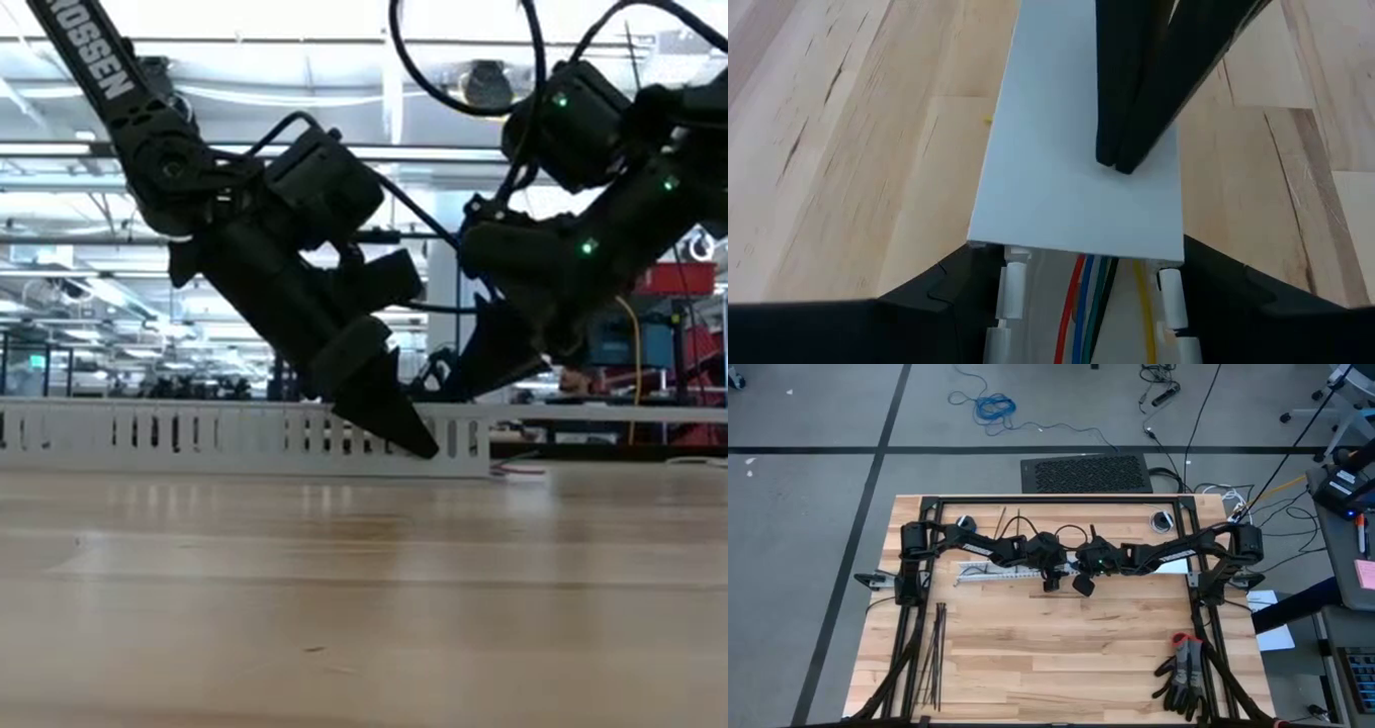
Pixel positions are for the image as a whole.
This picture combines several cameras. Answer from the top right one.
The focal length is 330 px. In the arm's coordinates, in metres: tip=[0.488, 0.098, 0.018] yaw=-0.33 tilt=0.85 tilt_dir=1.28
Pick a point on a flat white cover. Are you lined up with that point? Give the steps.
Flat white cover: at (1072, 192)
Where the gripper would land if it went straight down: (1084, 241)
Error right in the image ≈ -0.004 m
Error up in the image ≈ 0.003 m
Image right, in the arm's axes = (cos(yaw), sin(yaw)) = (cos(-0.33), sin(-0.33)) = (0.946, -0.324)
Image up, in the arm's axes = (-sin(yaw), cos(yaw)) = (0.324, 0.946)
Move = error right · image right + error up · image up = -0.004 · (0.946, -0.324) + 0.003 · (0.324, 0.946) = (-0.003, 0.004) m
Goal = tip + move = (0.488, 0.098) + (-0.003, 0.004) = (0.485, 0.102) m
Distance to move = √((-0.003)² + 0.004²) = 0.005 m
Lined up (within 0.02 m)? 0.005 < 0.02, so yes
